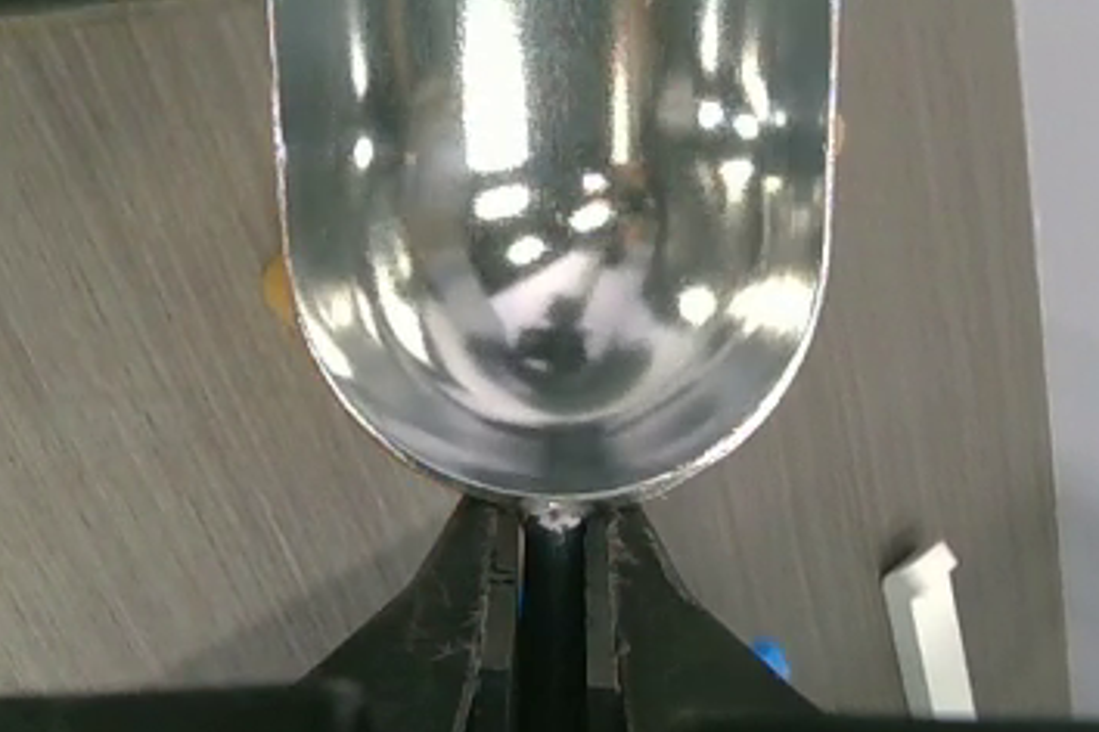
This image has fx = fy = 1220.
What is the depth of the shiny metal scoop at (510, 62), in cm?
12.0
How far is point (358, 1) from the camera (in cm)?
11.6
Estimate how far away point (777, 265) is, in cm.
12.3
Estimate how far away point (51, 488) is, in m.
0.351
